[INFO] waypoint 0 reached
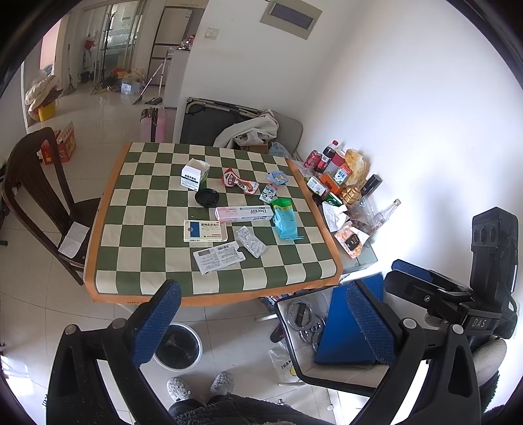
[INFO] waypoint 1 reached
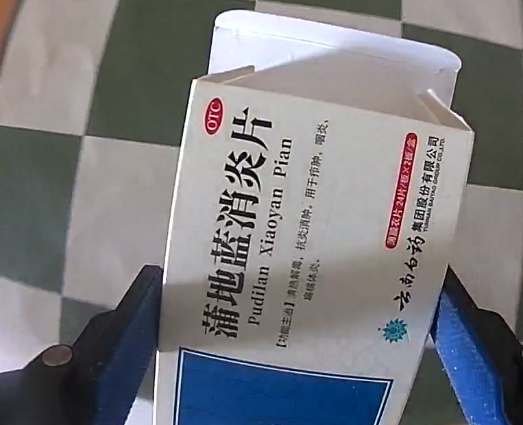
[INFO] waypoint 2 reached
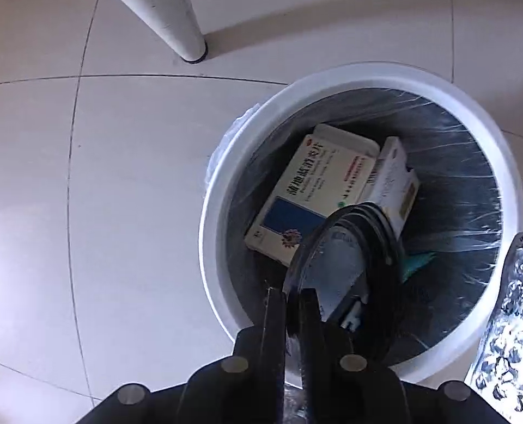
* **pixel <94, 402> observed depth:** 540 mm
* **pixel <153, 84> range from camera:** 450 mm
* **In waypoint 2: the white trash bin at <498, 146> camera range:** 198 mm
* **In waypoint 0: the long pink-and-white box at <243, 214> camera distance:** 707 mm
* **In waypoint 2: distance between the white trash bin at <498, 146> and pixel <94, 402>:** 763 mm
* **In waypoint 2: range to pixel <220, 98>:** 455 mm
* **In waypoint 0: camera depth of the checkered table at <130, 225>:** 539 mm
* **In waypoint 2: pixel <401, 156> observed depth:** 304 mm
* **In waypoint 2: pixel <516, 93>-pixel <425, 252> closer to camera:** pixel <425, 252>
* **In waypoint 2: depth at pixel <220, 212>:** 204 mm
